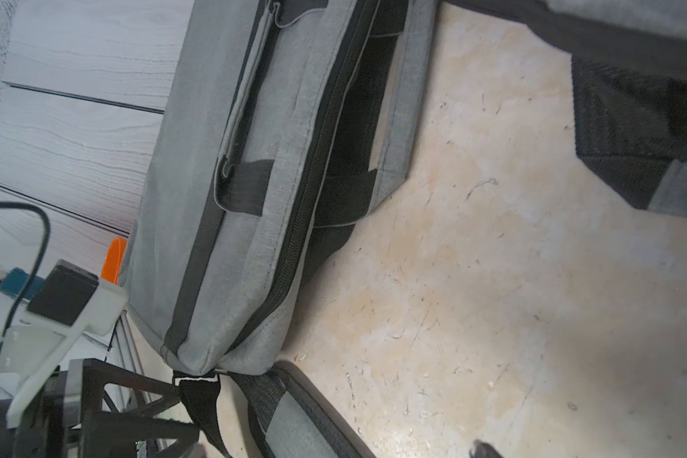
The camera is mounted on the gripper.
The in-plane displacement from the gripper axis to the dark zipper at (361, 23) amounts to 0.4 in right and 4.6 in up.
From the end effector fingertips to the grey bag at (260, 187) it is 6.5 in.
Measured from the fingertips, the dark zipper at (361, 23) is 8.0 in away.
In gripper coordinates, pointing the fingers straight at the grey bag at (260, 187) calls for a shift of 2.2 in left and 1.1 in up.
